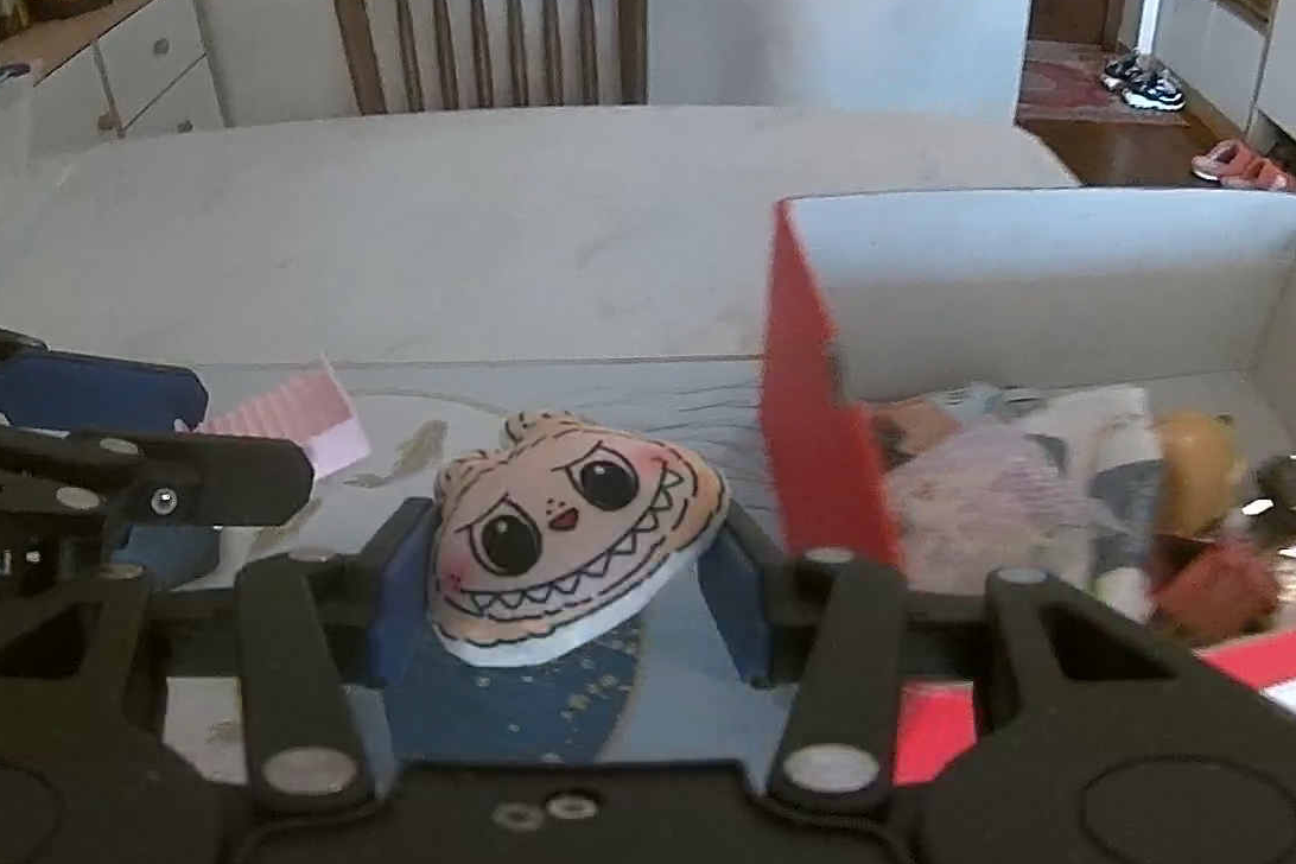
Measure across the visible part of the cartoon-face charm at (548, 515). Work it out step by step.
True size ≈ 3.2 cm
Edge pixels: (502, 453), (625, 619)
Apparent size = √((625 − 502)² + (619 − 453)²) = 207 px
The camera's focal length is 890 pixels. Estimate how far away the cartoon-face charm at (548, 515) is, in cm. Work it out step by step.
Distance from the camera = focal length × true size ÷ apparent size = 890 × 3.2 ÷ 207 = 13.8 cm
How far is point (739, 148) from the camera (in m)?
0.597
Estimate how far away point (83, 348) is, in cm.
46.8
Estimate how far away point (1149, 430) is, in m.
0.265
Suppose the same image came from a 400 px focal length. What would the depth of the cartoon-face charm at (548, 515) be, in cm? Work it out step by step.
Distance from the camera = focal length × true size ÷ apparent size = 400 × 3.2 ÷ 207 = 6.2 cm
